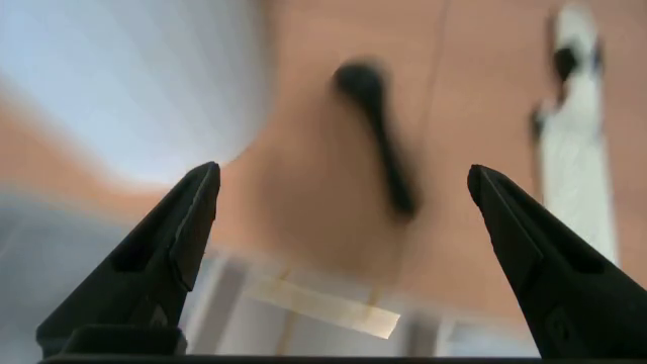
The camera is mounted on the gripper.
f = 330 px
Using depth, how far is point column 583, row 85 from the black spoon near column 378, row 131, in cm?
19.2 centimeters.
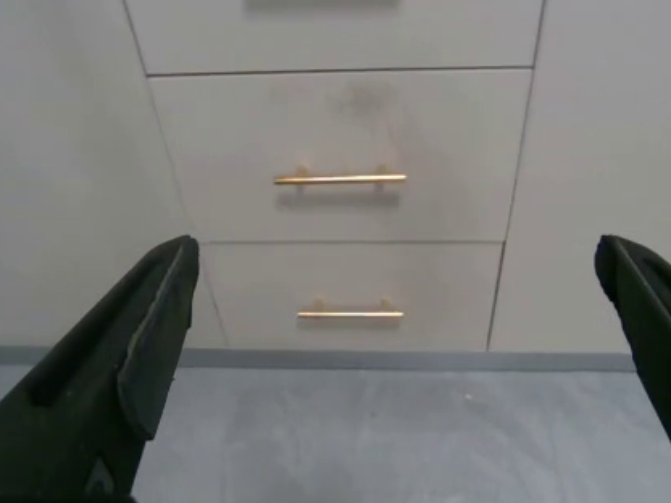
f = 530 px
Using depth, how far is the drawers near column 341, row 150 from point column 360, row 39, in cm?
12.8 centimeters.
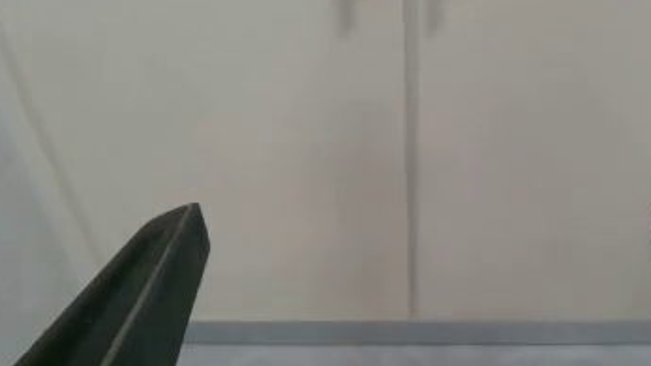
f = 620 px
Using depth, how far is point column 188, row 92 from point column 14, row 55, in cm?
16.1 centimeters.
